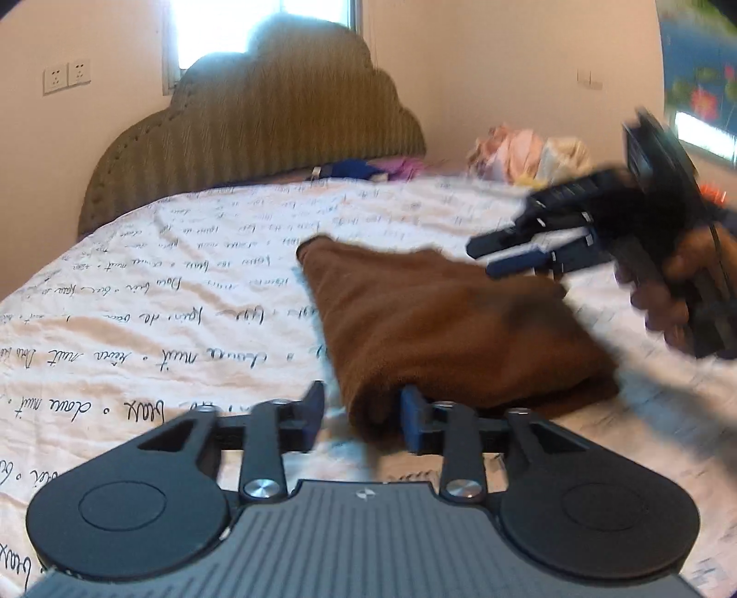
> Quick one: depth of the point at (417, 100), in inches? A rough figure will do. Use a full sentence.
Seen from the camera, the point at (417, 100) lies at a depth of 80 inches.
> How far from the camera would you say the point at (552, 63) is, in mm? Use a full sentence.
Measured from the camera, the point at (552, 63) is 1505 millimetres away.
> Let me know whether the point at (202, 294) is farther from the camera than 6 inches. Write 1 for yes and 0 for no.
1
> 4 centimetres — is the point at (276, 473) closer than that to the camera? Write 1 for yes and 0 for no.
0
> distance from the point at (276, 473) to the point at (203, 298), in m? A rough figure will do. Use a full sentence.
A straight line from the point at (276, 473) to the point at (203, 298) would be 0.31 metres long.
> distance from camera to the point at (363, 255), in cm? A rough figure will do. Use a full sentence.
The estimated depth of the point at (363, 255) from the camera is 35 centimetres.
